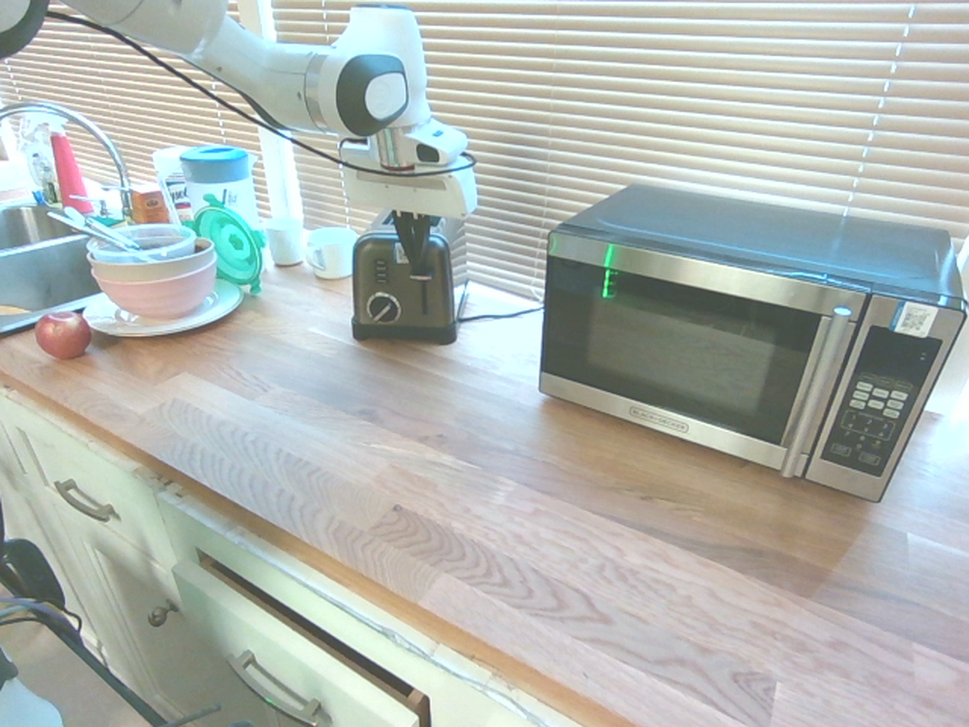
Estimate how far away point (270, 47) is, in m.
0.67
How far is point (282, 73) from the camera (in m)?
0.66
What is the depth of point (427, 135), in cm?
74.9
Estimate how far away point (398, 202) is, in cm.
83.0
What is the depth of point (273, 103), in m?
0.68
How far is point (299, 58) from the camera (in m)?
0.65
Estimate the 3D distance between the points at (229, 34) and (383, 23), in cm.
16.2
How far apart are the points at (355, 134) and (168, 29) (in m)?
0.23
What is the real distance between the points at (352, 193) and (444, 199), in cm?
15.1
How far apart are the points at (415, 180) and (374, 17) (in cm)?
19.9
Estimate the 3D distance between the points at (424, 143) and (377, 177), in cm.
11.2
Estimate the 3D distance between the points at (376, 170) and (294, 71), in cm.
18.4
